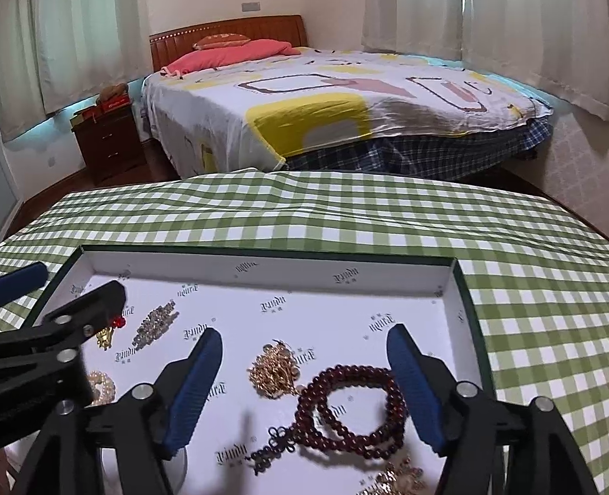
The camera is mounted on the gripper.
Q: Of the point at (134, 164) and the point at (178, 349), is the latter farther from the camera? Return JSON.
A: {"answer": false}
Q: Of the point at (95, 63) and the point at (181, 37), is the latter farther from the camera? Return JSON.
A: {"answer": true}
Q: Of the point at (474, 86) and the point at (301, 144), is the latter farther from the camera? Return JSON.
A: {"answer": false}
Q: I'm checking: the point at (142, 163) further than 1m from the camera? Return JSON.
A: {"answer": true}
